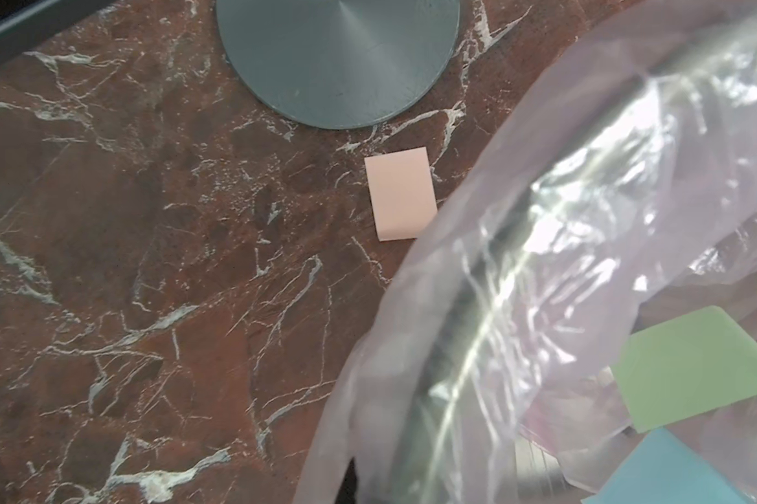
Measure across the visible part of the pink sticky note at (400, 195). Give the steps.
Actual size ~ 5.0 cm
Edge pixels: (372, 200), (432, 190)
Size in pixels = sqrt((432 - 372)**2 + (200 - 190)**2) = 61 px
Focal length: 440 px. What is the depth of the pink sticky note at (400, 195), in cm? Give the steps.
Distance from the camera = focal length * actual size / size in pixels = 440 * 5.0 / 61 = 36.1 cm
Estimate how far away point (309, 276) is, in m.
0.34
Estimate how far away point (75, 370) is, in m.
0.33
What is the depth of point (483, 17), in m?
0.37
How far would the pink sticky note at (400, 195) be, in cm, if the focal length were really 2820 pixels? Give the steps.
Distance from the camera = focal length * actual size / size in pixels = 2820 * 5.0 / 61 = 231.1 cm
